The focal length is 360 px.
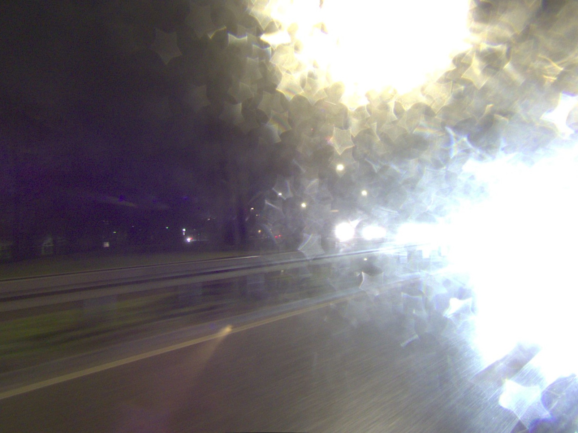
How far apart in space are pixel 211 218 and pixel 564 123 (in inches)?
2792

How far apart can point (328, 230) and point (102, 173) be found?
170 ft

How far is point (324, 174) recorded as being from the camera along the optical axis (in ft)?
28.8

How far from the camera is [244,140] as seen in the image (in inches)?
916

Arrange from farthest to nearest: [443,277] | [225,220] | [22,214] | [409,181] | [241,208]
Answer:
[22,214] > [409,181] > [241,208] > [225,220] > [443,277]

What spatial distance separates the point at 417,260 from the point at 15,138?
6776cm

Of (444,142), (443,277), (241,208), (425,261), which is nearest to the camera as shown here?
(443,277)

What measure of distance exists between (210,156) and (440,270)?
1466 centimetres

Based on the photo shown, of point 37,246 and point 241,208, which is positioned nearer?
point 241,208

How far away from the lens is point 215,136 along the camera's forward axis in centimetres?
2055

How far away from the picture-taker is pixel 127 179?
6094cm

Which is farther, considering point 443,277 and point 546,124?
point 546,124

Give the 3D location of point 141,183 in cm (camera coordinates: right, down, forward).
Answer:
(-2707, -580, 6445)

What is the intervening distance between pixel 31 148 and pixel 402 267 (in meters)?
65.9

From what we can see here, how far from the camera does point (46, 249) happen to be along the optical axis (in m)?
55.9

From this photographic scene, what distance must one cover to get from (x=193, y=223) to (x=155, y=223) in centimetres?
816

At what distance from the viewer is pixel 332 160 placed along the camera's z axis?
27.5 feet

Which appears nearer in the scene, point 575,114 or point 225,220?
point 225,220

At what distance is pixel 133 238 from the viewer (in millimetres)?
74383

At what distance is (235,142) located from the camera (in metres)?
22.4

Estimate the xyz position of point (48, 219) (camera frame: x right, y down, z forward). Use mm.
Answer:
(-31933, 347, 45858)

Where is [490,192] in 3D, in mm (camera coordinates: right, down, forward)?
(29959, -3498, 55193)

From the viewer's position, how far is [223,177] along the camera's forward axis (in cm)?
2056
